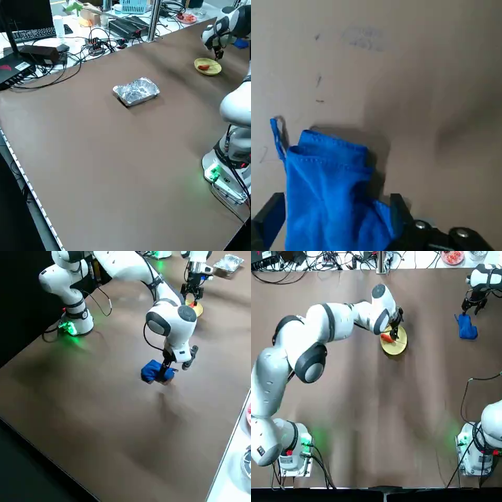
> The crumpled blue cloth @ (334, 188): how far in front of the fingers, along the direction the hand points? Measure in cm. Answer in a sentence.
The remaining forward travel before the fingers are even with the crumpled blue cloth @ (334, 188) is 2.3 centimeters.
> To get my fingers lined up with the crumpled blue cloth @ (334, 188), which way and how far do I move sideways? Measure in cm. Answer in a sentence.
Measured sideways from the fingers, the position of the crumpled blue cloth @ (334, 188) is 0.6 centimeters left.
